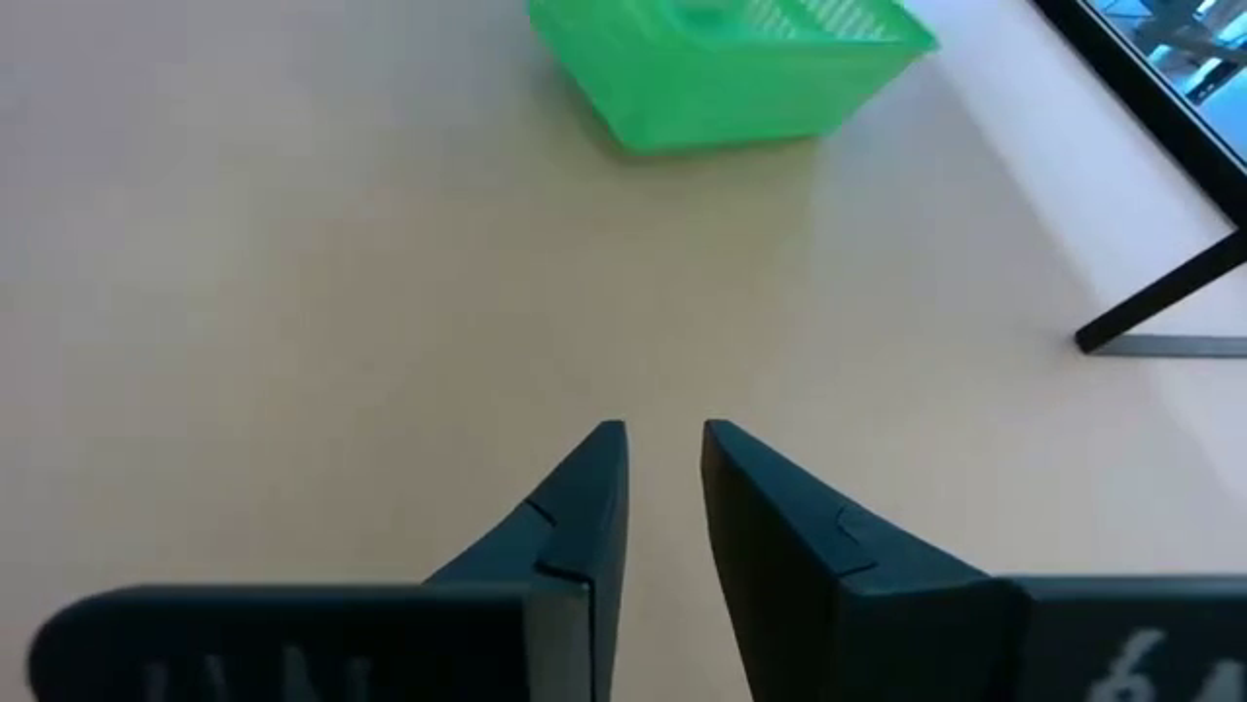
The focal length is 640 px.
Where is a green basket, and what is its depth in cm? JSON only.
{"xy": [698, 71], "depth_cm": 20.7}
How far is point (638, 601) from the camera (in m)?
0.160
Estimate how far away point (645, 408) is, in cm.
19.2
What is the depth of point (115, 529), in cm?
13.8
